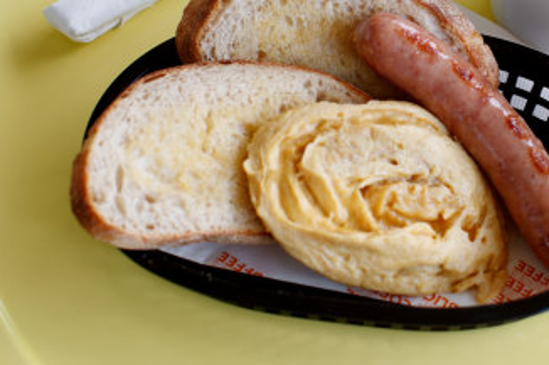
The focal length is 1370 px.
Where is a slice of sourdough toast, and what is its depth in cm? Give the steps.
Pixel: (317, 12)
Edges: (186, 9), (479, 32)
Apparent size = sqrt((479 - 186)**2 + (32 - 9)**2) = 294 px
True size ~ 12.9 cm
Distance from the camera = focal length * true size / apparent size = 1370 * 12.9 / 294 = 60.1 cm
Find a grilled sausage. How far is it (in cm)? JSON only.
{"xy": [482, 135], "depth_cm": 56.4}
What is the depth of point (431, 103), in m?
0.572
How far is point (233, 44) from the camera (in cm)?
61.0
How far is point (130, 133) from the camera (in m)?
0.561
